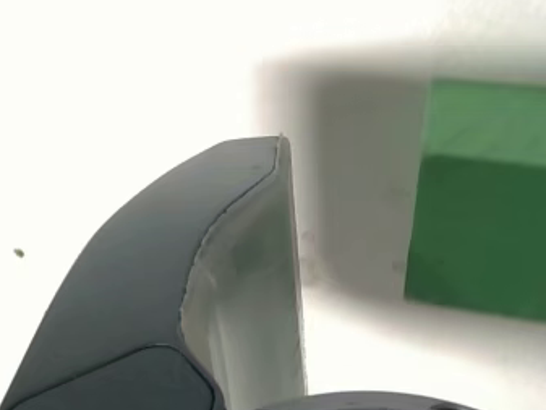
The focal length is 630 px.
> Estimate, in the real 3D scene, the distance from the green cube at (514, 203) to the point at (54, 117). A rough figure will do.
I'd say 14 centimeters.
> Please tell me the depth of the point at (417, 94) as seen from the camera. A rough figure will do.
It's 16 centimeters away.
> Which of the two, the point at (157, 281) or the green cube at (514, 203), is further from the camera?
It would be the green cube at (514, 203).
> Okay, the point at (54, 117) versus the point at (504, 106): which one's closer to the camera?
The point at (504, 106) is the nearer one.
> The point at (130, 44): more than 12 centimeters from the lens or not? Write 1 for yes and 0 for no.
1
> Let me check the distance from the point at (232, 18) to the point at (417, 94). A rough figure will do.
My estimate is 5 centimeters.
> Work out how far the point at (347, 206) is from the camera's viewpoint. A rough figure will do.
Approximately 18 centimeters.
